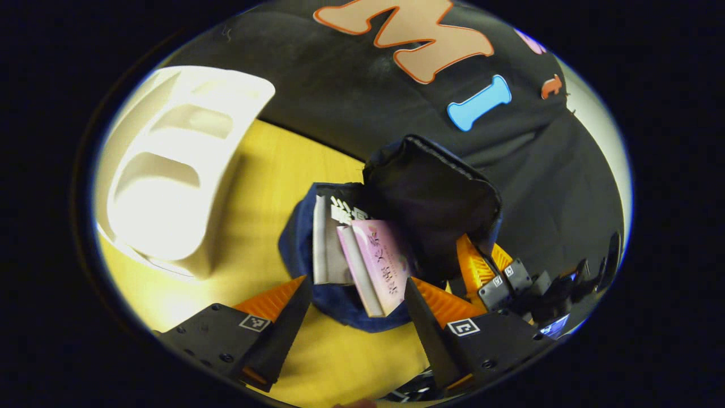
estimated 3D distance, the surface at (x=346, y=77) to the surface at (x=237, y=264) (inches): 17.6
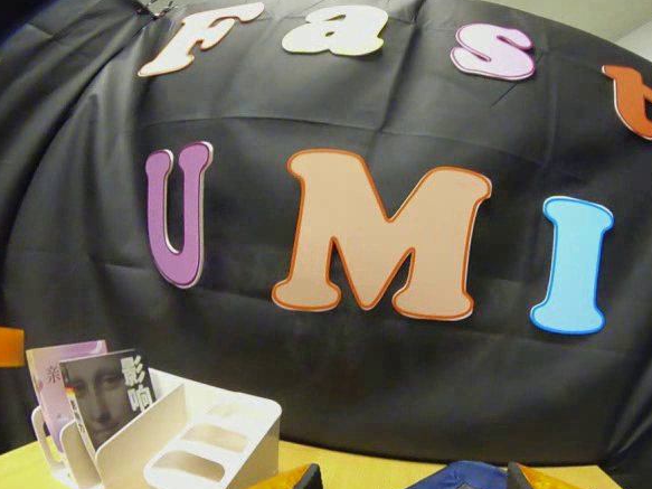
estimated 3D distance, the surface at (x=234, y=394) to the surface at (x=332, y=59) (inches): 27.7
